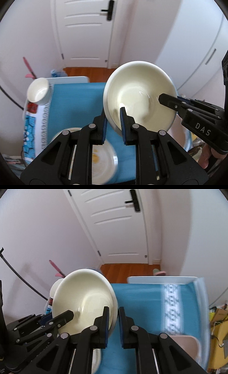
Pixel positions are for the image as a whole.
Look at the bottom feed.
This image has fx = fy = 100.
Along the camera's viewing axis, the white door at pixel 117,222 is 95.2 centimetres out.
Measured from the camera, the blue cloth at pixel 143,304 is 28.4 centimetres away.
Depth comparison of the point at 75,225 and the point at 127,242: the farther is the point at 127,242.
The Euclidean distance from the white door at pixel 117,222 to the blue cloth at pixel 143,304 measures 101.2 centimetres.
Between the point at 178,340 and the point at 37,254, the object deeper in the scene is the point at 37,254.
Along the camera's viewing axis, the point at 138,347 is 5.5 centimetres out.
